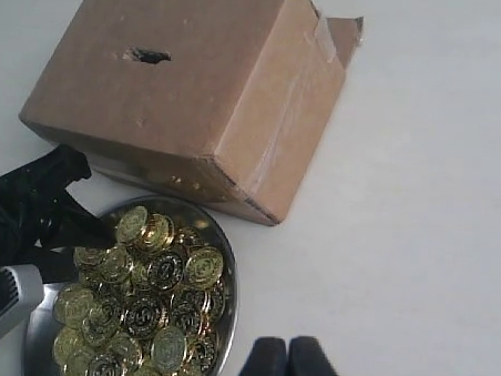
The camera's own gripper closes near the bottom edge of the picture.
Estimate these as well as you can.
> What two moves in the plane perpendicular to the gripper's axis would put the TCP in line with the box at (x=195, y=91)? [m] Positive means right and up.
[-0.054, 0.030]
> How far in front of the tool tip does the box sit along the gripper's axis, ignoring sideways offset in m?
0.259
